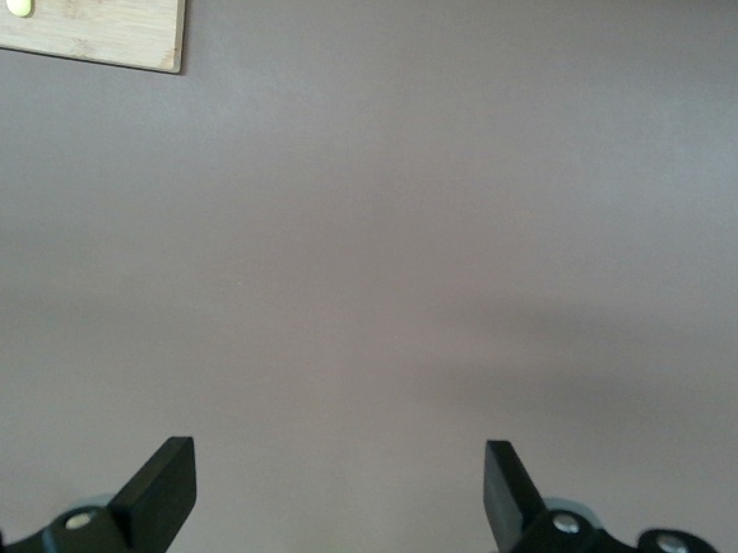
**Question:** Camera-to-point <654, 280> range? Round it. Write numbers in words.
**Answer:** Fifty-five centimetres.

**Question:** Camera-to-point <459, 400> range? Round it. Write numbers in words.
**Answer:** Fifty-nine centimetres.

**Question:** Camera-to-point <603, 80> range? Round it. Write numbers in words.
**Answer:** Fifty-one centimetres.

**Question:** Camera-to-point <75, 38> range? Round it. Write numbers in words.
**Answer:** Fifty-two centimetres.

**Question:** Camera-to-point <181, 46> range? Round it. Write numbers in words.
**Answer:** Fifty-two centimetres.

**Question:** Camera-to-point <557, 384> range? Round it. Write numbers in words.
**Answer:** Fifty-eight centimetres.

